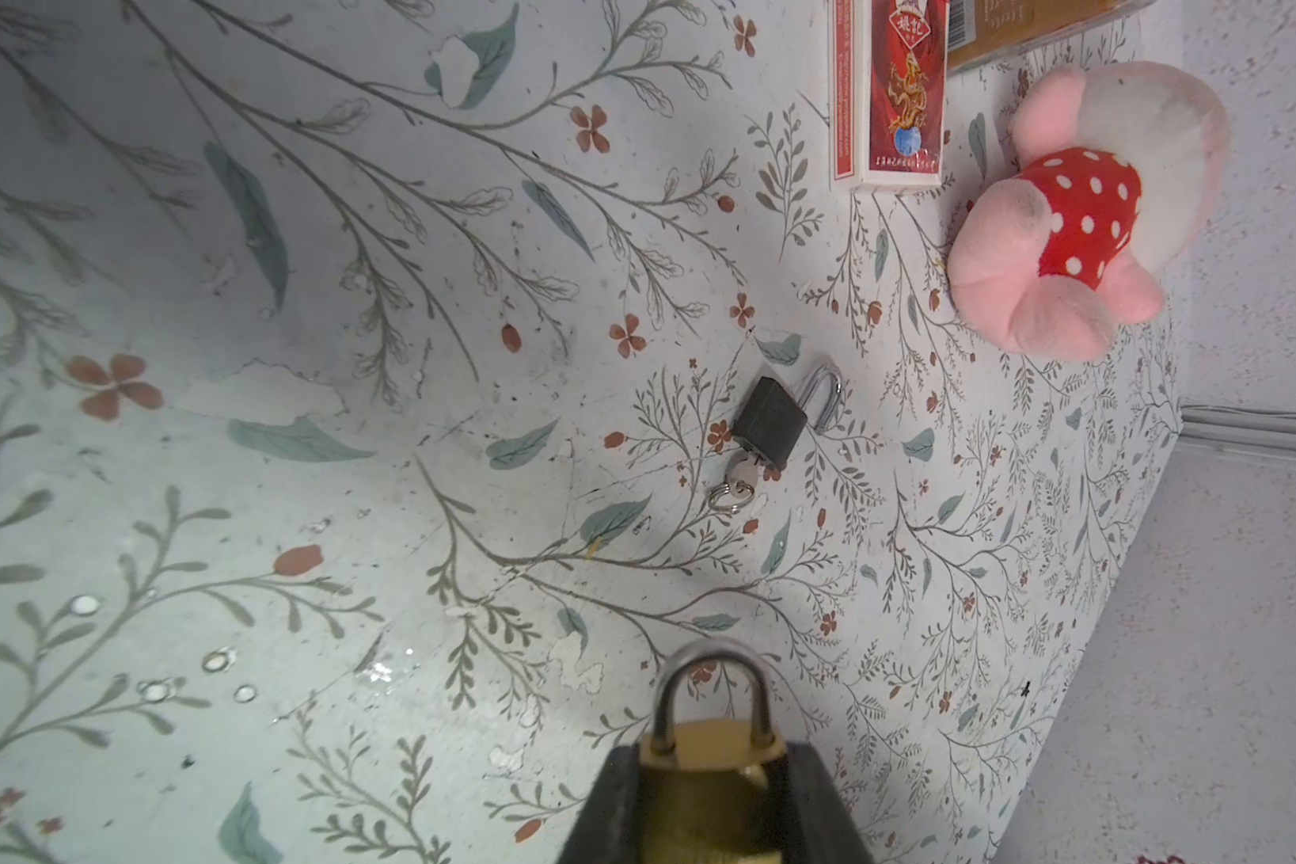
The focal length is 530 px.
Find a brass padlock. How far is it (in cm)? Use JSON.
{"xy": [706, 803], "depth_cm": 8.4}
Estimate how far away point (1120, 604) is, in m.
0.65
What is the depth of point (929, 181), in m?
0.25
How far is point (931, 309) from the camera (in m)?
0.30
